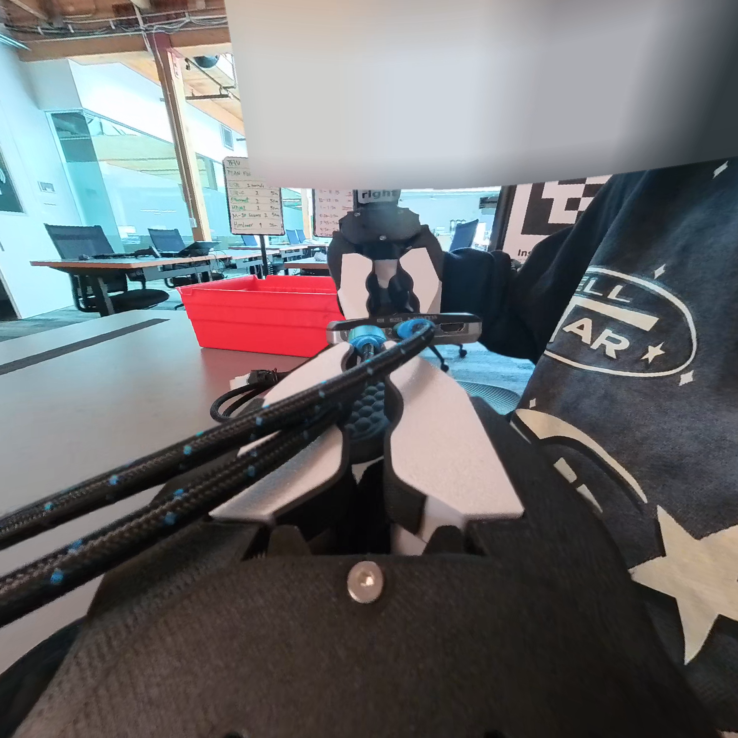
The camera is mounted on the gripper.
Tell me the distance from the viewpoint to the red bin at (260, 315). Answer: It's about 47.5cm away.
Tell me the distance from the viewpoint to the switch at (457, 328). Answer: It's about 19.5cm away.
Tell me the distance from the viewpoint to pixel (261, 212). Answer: It's about 148.0cm away.
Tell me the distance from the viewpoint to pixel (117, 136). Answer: It's about 444.4cm away.
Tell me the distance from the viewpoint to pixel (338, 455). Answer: It's about 7.6cm away.
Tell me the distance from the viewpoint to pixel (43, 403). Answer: It's about 35.9cm away.
